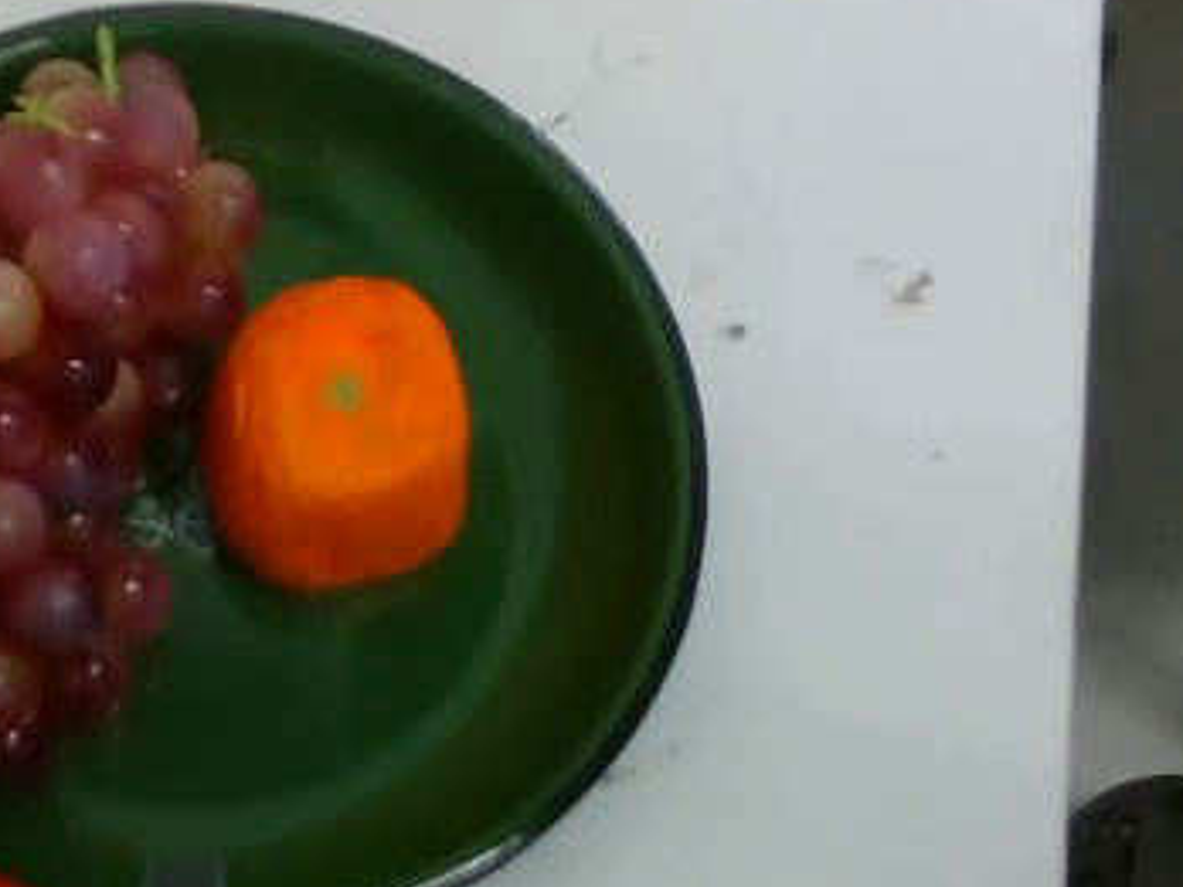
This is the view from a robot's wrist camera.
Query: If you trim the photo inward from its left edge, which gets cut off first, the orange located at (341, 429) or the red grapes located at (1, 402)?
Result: The red grapes
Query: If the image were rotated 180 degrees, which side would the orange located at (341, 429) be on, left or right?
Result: Right
